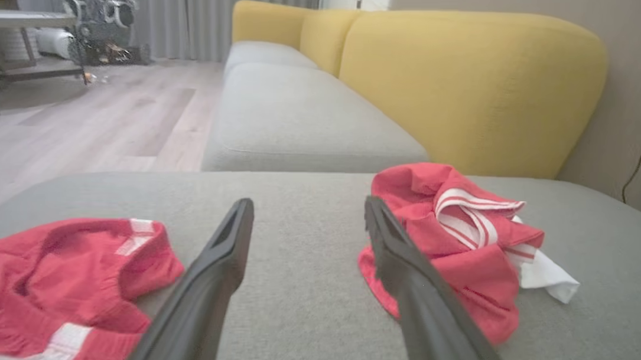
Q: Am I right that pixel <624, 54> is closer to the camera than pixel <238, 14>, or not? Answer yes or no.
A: yes
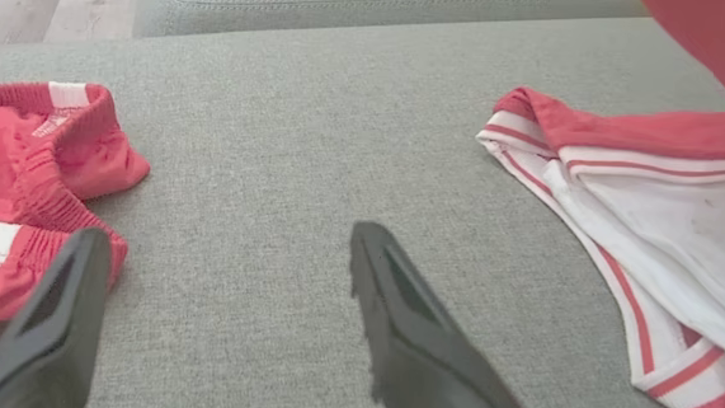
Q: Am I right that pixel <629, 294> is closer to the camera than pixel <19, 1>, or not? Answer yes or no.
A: yes
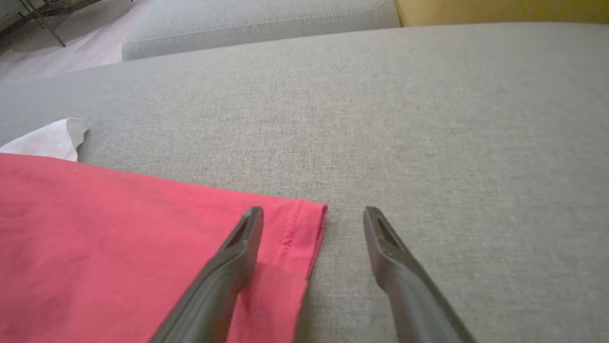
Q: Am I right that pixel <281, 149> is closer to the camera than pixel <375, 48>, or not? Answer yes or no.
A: yes
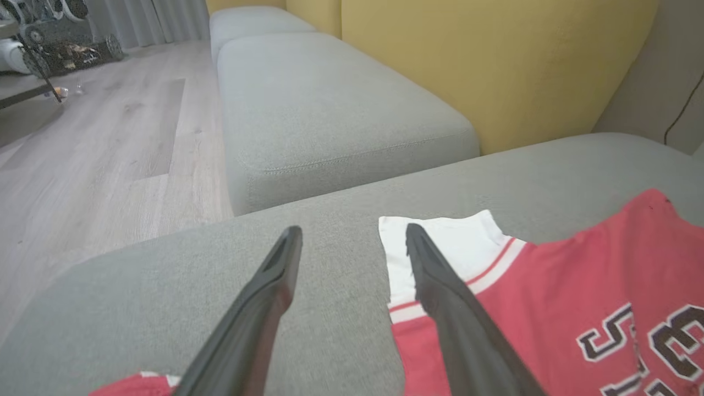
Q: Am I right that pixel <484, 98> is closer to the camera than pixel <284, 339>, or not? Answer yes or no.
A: no
